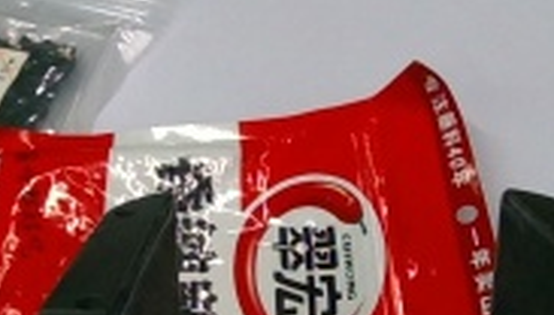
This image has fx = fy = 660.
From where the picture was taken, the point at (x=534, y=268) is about 85 mm away.
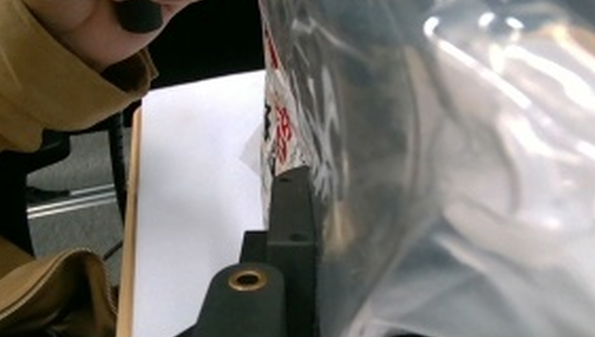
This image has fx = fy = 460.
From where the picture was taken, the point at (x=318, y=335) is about 79 mm away.
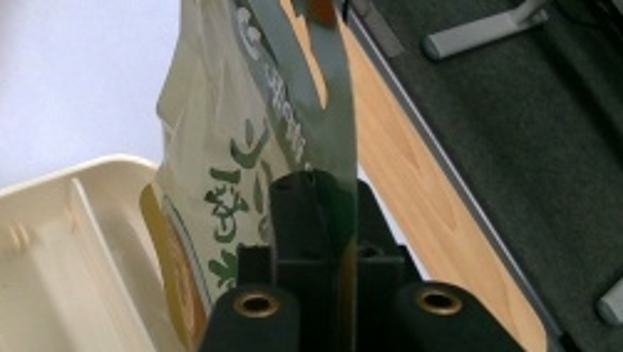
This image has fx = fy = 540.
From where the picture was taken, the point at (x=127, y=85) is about 302 mm away.
